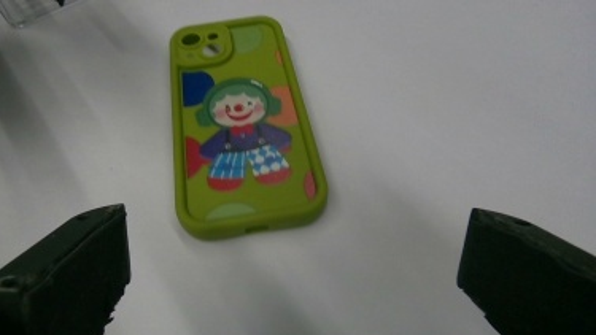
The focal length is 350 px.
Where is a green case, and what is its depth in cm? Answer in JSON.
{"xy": [250, 183], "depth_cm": 17.3}
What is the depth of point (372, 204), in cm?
17.4
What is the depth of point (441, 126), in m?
0.195
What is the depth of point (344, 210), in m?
0.173
